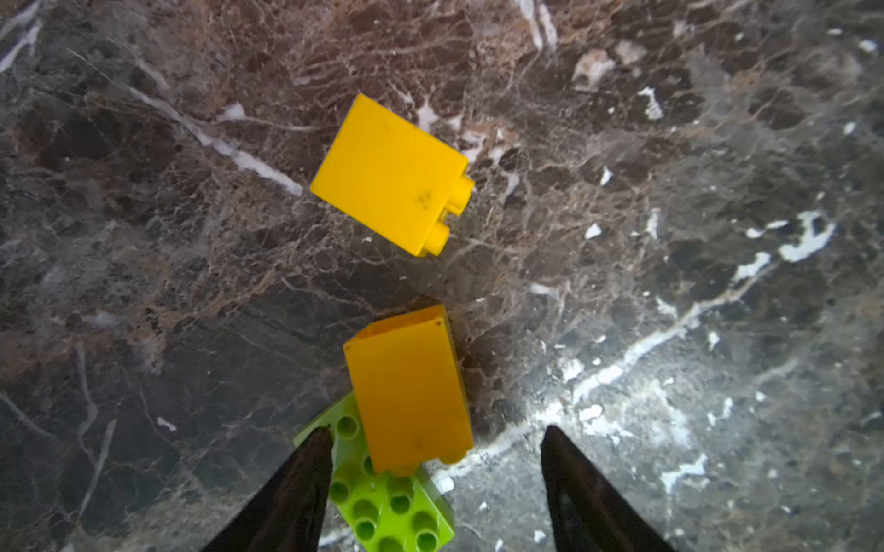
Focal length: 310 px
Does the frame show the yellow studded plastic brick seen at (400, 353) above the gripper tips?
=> Yes.
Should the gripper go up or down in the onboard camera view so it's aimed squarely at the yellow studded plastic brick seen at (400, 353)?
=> In the picture, up.
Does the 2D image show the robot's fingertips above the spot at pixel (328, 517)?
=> Yes.
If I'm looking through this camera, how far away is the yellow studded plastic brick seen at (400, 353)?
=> Close to 9.4 centimetres.
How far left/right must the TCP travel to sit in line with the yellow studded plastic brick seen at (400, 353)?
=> Just about 0.9 centimetres to the left.
